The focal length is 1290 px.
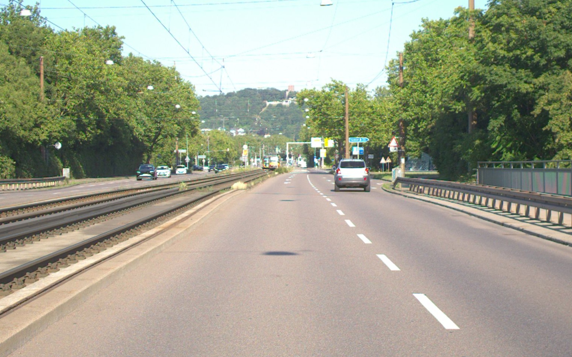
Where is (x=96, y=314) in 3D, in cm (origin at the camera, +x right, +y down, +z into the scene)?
(-179, 128, 1216)

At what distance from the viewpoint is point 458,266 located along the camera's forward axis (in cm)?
1787

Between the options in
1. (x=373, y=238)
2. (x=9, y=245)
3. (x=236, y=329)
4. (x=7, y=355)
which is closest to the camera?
(x=7, y=355)

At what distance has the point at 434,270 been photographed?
56.4ft

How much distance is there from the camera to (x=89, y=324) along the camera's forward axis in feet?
37.5

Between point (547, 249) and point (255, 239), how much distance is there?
524cm

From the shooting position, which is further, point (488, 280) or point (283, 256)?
point (283, 256)

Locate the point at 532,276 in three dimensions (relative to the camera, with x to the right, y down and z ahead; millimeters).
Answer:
(3166, 1257, 16521)

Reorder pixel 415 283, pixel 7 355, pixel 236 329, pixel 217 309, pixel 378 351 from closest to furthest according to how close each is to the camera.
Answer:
pixel 7 355 < pixel 378 351 < pixel 236 329 < pixel 217 309 < pixel 415 283

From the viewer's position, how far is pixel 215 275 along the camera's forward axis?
639 inches

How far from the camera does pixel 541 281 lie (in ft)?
52.3

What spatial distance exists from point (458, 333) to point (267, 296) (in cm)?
317

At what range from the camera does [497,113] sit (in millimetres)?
74485

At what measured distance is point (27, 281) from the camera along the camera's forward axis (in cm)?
1435

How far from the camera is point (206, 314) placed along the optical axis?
12.2 meters

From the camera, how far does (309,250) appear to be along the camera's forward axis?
807 inches

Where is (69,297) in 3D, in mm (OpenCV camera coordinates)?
(-2080, 1141, 12423)

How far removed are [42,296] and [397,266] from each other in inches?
258

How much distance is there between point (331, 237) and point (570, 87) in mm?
35194

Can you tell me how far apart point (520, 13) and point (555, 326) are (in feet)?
163

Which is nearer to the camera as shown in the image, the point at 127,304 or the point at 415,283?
the point at 127,304

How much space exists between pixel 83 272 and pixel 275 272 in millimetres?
2858

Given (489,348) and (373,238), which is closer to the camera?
(489,348)
